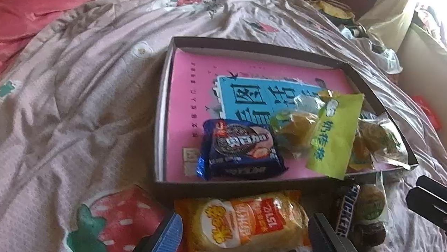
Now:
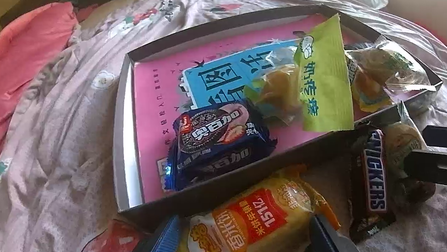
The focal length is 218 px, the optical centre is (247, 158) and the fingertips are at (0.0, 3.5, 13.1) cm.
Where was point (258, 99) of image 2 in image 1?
[278, 130]
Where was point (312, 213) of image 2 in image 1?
[301, 228]
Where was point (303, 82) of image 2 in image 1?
[318, 133]
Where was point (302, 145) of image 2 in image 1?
[306, 179]
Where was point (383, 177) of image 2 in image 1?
[350, 218]
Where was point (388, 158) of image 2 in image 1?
[358, 207]
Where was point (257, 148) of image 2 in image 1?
[271, 168]
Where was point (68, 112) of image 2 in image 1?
[99, 66]
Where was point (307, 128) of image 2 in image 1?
[309, 166]
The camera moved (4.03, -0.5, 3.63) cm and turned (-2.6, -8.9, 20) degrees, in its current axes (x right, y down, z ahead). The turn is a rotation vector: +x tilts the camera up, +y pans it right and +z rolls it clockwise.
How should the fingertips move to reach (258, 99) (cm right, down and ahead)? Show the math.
Match in image 1: (278, 130)
Lens distortion: small
Without the rotation = (278, 130) rotated by (2.6, 8.9, -20) degrees = (299, 104)
Parallax in x = 299 - 258 = 41 px
Pixels from centre = 299 - 247 = 52 px
Depth = (focal length · move right - pixels from centre · move ahead) / parallax = (218 · 4.03 - 52 · 3.63) / 41 = (878.54 - 188.76) / 41 = 689.78 / 41 = 16.8 cm
Right of the camera ≈ 0.9 cm
Down from the camera ≈ -4.7 cm
From the fingertips = (right, down, depth) - fingertips = (0.9, -4.7, 16.8) - (0.0, 3.5, 13.1) = (0.9, -8.2, 3.7) cm
Between the fingers? no
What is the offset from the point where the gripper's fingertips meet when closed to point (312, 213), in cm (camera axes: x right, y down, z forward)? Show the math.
Match in image 1: (301, 228)
Lens distortion: small
Without the rotation = (301, 228) rotated by (2.6, 8.9, -20) degrees = (358, 192)
Parallax in x = 358 - 312 = 46 px
Pixels from centre = 358 - 247 = 111 px
Depth = (focal length · move right - pixels from centre · move ahead) / parallax = (218 · 4.03 - 111 · 3.63) / 46 = (878.54 - 402.93) / 46 = 475.61 / 46 = 10.3 cm
Right of the camera ≈ 3.2 cm
Down from the camera ≈ 2.7 cm
From the fingertips = (right, down, depth) - fingertips = (3.2, 2.7, 10.3) - (0.0, 3.5, 13.1) = (3.2, -0.8, -2.8) cm
Between the fingers? maybe
